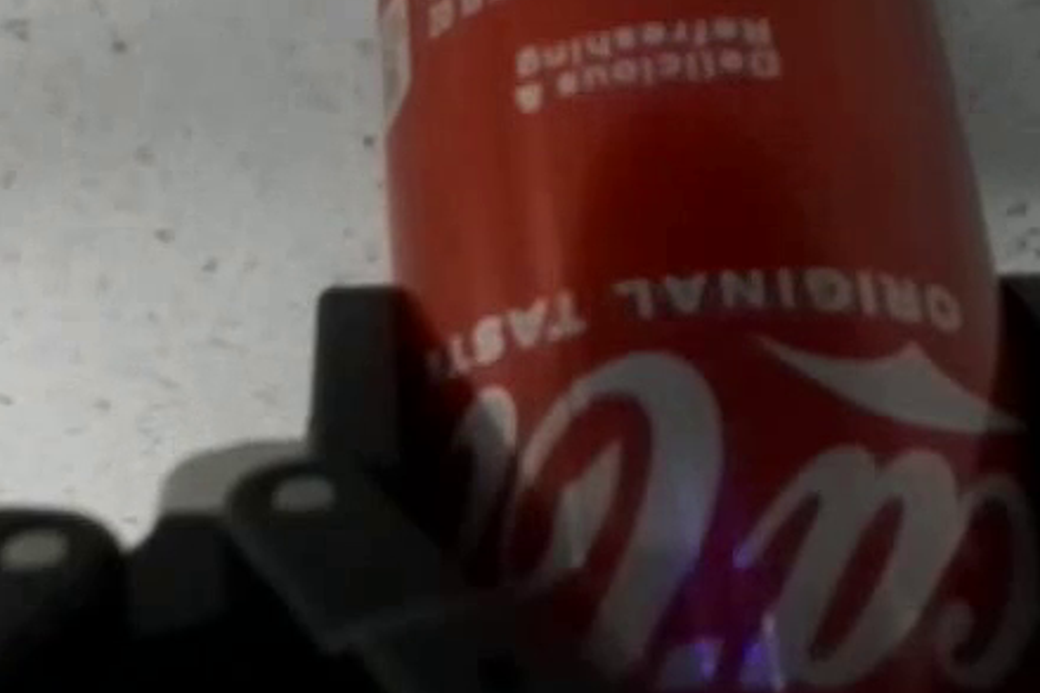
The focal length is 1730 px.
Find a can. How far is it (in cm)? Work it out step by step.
Position in the image: (672, 91)
Edge pixels: (433, 357), (988, 251)
Apparent size = sqrt((988 - 433)**2 + (357 - 251)**2) = 565 px
Physical size ~ 5.0 cm
Distance from the camera = focal length * physical size / apparent size = 1730 * 5.0 / 565 = 15.3 cm
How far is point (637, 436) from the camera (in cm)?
13.9
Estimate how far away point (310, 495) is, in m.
0.123
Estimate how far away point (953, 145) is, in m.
0.161
